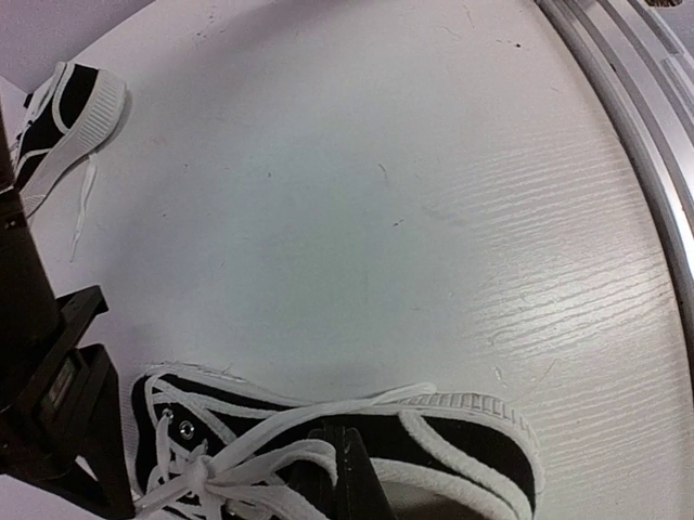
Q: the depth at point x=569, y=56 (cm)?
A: 19.1
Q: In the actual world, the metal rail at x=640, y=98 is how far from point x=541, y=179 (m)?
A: 0.094
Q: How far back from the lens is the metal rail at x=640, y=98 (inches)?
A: 6.3
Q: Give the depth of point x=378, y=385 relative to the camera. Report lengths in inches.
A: 7.0
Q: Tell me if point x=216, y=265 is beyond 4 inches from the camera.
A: yes
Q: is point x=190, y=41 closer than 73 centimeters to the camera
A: yes
